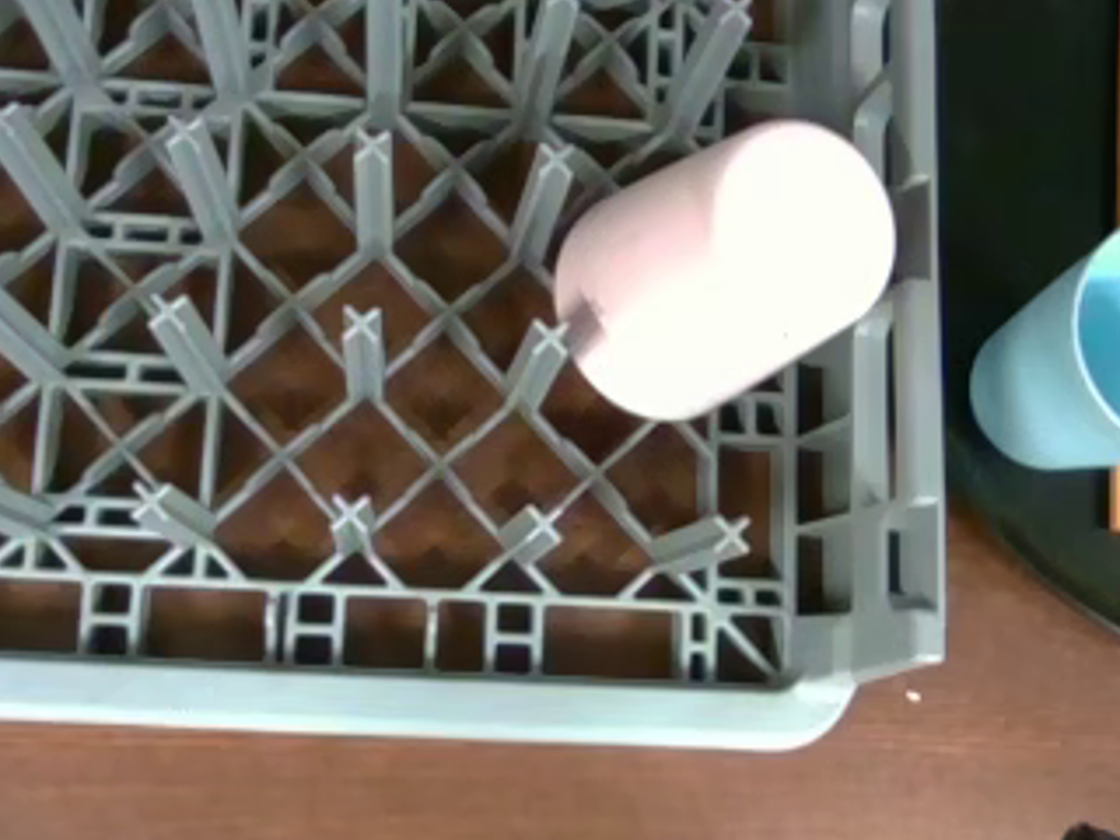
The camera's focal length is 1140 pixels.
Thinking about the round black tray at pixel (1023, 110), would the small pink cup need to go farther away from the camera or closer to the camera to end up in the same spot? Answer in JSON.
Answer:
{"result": "farther"}
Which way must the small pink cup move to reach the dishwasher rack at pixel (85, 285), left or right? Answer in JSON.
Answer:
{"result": "left"}
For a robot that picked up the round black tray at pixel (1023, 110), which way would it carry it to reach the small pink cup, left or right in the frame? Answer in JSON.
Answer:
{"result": "left"}
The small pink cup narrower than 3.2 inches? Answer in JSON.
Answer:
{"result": true}
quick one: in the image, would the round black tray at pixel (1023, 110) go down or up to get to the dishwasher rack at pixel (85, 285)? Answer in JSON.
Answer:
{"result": "down"}
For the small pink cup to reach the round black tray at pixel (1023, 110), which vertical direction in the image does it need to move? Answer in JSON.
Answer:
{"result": "up"}
